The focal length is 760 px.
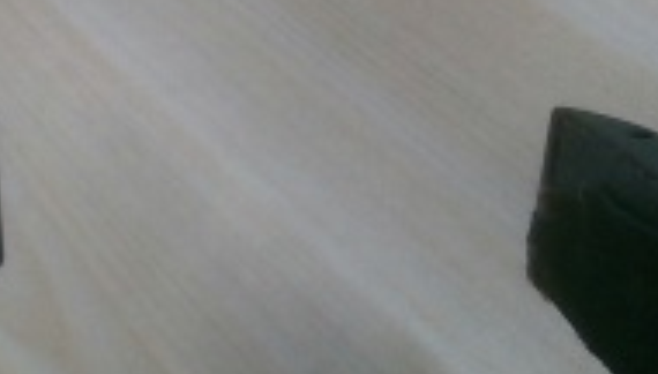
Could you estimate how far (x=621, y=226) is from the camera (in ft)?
0.291

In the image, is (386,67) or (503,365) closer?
(503,365)

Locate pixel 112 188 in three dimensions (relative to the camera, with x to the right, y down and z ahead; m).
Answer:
(-0.045, 0.001, 0.152)

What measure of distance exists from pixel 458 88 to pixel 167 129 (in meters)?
0.064

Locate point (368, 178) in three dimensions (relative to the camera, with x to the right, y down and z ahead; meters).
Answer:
(0.008, -0.002, 0.159)

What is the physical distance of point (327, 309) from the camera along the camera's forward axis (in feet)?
0.482

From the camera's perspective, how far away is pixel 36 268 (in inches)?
5.64

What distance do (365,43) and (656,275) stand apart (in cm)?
10.1

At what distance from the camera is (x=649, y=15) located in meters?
0.184

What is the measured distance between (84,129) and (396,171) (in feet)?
0.218

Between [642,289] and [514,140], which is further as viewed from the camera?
[514,140]

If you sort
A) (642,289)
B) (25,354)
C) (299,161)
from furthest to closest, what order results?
(299,161), (25,354), (642,289)

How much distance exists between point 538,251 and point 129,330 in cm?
7.6

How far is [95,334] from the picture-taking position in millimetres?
140

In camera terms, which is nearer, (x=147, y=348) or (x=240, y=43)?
(x=147, y=348)

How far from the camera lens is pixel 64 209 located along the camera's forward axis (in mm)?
149

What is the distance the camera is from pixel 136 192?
15.2 centimetres

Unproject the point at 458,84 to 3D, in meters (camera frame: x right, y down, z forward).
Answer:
(0.028, -0.023, 0.171)

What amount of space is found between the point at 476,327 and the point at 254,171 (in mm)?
51

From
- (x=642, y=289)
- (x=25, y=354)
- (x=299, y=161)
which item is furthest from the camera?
(x=299, y=161)

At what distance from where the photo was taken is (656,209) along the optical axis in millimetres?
85

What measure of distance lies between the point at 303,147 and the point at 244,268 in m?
0.029

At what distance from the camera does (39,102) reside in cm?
15.8
